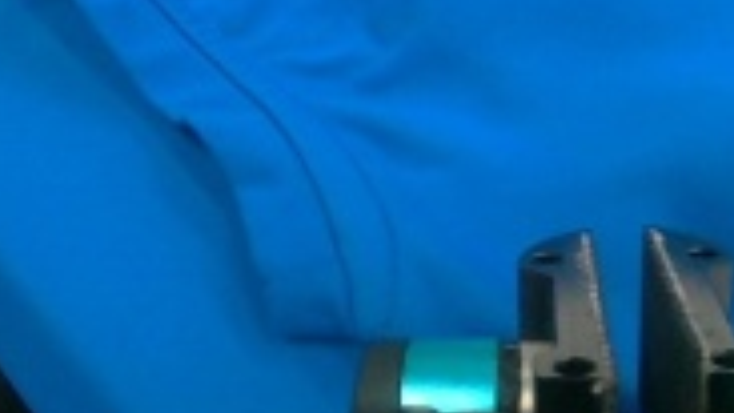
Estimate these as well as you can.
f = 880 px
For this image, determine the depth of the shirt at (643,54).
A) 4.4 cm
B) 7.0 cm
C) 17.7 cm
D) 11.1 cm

C

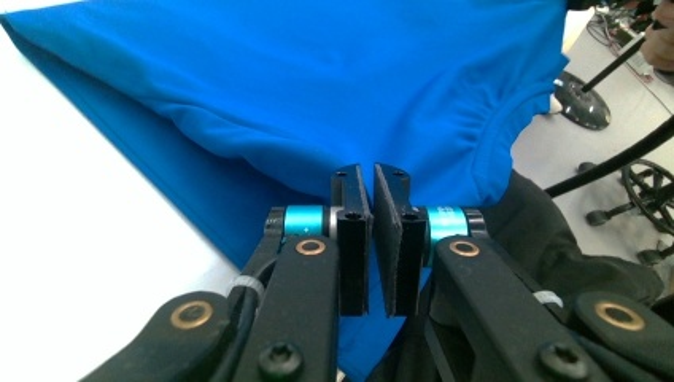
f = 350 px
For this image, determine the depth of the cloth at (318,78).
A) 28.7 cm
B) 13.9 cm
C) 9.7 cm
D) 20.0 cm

D

